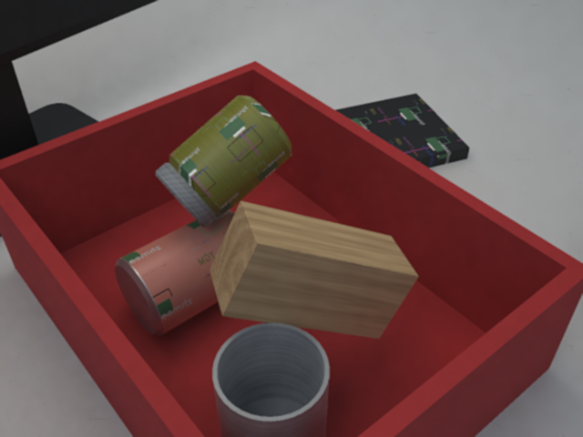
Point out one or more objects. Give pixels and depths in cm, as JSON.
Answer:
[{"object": "block", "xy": [309, 272], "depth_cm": 43.9}, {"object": "can", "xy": [172, 275], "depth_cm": 52.8}, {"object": "jar", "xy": [225, 159], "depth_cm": 51.9}, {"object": "mug", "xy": [271, 383], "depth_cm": 50.1}]

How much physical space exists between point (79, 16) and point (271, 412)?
1.577ft

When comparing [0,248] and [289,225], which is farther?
[0,248]

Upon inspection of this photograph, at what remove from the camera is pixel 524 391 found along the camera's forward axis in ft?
1.726

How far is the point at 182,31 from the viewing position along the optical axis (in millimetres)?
1012

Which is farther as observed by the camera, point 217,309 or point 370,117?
point 370,117

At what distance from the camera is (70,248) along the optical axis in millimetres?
647

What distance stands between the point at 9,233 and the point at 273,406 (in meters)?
0.266

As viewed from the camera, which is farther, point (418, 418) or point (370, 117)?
point (370, 117)

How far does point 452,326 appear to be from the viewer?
0.573m

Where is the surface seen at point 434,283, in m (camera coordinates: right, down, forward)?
(0.131, 0.060, 0.595)

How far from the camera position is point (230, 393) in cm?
47.8

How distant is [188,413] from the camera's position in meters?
0.509

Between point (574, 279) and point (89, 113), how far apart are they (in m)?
0.624

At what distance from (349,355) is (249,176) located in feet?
0.570

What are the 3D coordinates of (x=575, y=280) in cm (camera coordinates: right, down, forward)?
(19.9, 4.4, 45.5)

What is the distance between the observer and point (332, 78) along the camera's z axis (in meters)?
0.902

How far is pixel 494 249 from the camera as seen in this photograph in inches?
20.24
